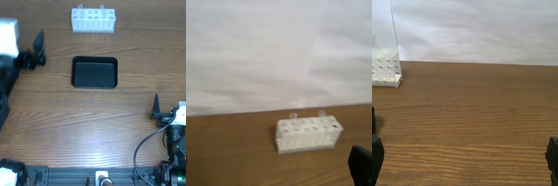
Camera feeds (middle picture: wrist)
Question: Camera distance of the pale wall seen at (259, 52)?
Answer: 0.490 m.

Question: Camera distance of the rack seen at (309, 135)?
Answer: 0.474 m.

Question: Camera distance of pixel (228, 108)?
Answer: 0.597 m.

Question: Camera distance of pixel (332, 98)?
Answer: 0.676 m.

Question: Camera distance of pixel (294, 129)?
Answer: 0.474 m.

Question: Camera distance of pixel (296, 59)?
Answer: 0.536 m.

